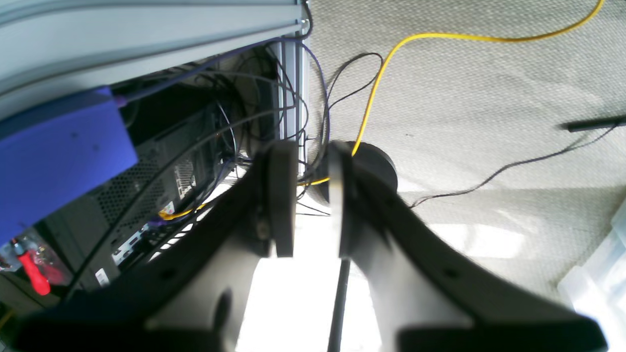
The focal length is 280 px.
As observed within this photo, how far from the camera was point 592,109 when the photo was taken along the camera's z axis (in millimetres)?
511

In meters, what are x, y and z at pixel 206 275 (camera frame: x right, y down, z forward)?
(-0.023, 0.022, 0.060)

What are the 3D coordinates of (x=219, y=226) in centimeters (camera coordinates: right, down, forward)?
(-2.6, 1.4, 7.6)

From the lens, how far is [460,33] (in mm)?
490

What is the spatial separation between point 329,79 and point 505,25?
32.2 centimetres

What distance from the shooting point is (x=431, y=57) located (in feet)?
1.707

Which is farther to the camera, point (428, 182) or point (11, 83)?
point (428, 182)

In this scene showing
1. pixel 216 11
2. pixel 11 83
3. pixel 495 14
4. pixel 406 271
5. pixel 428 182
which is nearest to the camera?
pixel 406 271

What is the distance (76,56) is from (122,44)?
3.1 cm

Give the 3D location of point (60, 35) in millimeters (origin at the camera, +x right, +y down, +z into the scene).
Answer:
(-123, -68, 132)

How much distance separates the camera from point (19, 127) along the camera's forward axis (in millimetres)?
114

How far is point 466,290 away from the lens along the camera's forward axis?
5.2cm

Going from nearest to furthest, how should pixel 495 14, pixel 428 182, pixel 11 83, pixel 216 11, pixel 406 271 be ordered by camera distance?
pixel 406 271 < pixel 11 83 < pixel 216 11 < pixel 495 14 < pixel 428 182

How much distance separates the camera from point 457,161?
0.617 meters

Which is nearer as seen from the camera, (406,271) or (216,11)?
(406,271)

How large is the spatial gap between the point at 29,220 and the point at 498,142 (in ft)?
2.275

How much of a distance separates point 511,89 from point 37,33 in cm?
64.8

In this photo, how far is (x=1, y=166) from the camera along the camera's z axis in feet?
0.350

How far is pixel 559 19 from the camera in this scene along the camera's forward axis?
0.452 metres

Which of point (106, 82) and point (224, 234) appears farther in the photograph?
point (106, 82)

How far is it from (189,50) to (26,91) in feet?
0.408

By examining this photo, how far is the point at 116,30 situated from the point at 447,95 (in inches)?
21.67

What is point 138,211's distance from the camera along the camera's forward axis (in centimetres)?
40.2
